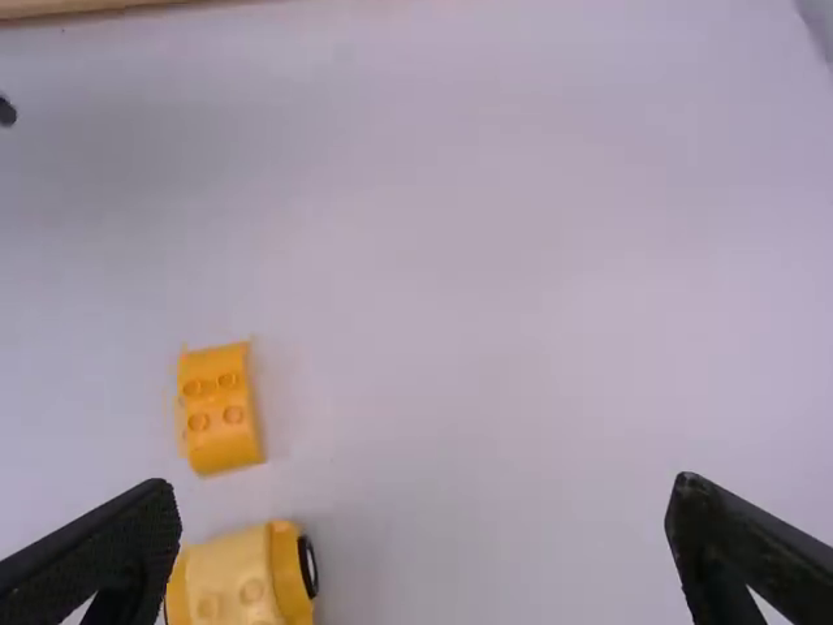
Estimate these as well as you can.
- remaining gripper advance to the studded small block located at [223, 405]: 128 millimeters
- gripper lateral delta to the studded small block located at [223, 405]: left by 93 millimeters
